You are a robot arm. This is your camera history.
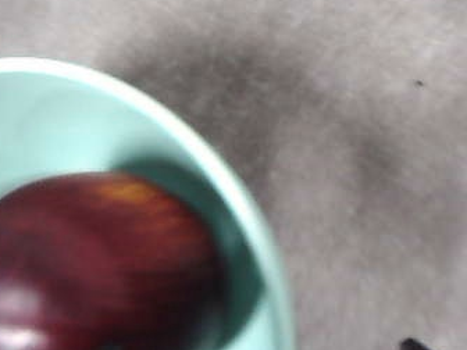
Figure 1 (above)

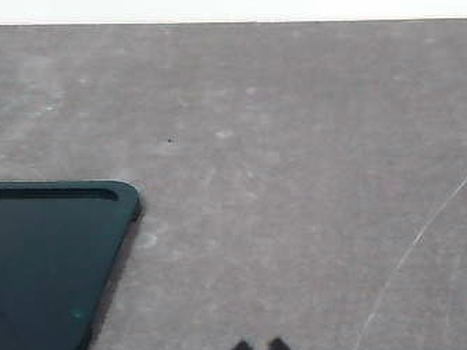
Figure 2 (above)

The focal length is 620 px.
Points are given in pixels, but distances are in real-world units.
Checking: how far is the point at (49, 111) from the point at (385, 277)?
31.9 cm.
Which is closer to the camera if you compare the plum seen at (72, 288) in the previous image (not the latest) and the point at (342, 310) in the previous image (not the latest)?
The plum seen at (72, 288) in the previous image (not the latest).
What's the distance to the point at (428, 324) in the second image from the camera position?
28.5 cm.
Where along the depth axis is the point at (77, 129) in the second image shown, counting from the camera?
48.3 cm.
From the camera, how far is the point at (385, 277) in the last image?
31.6 cm.
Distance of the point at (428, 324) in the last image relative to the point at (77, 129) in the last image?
30.6 cm.
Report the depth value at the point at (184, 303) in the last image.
30.7 cm.
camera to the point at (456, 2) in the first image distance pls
15.8 cm.
